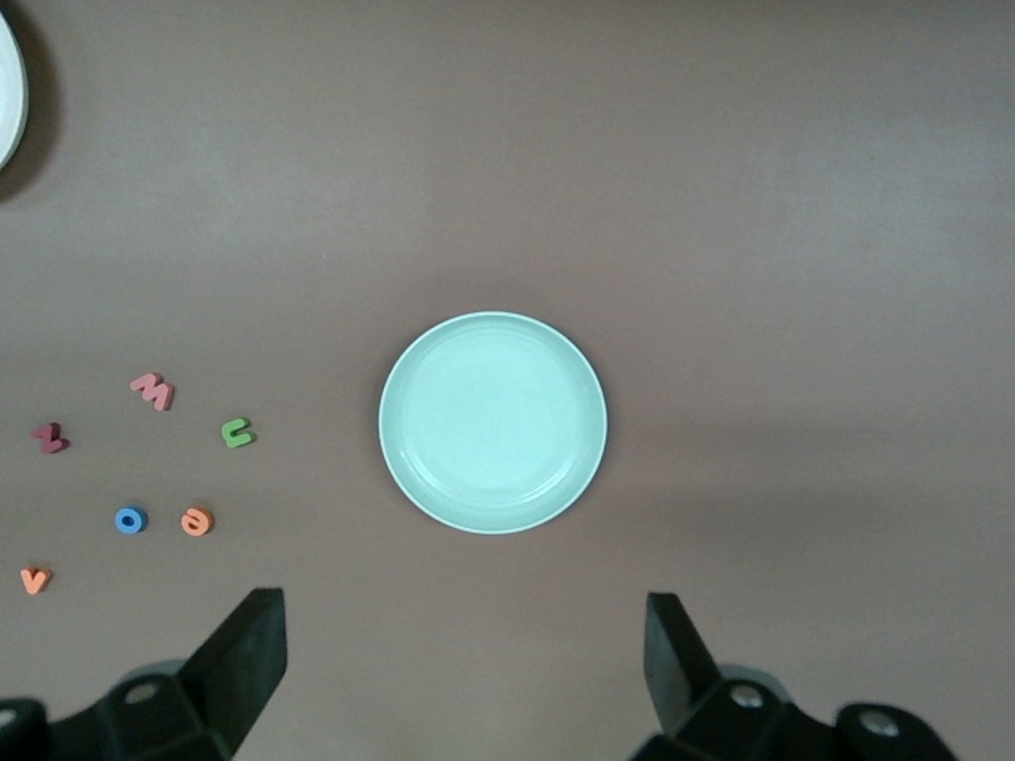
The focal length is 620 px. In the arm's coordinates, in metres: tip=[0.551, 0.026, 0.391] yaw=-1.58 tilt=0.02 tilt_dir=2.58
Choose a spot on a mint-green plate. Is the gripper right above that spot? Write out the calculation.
Mint-green plate: at (492, 400)
Where the gripper would land: (500, 390)
Offset right in the picture ≈ -0.008 m
Offset up in the picture ≈ -0.009 m
Picture right, in the arm's axes = (cos(yaw), sin(yaw)) = (cos(-1.58), sin(-1.58)) = (-0.009, -1.000)
Picture up, in the arm's axes = (-sin(yaw), cos(yaw)) = (1.000, -0.009)
Move = offset right * picture right + offset up * picture up = -0.008 * (-0.009, -1.000) + (-0.009) * (1.000, -0.009) = (-0.009, 0.008) m
Goal = tip + move = (0.551, 0.026) + (-0.009, 0.008) = (0.542, 0.034) m
Length of the move = sqrt((-0.009)^2 + 0.008^2) = 0.012 m
Lined up (within 0.02 m)? 0.012 < 0.02, so yes
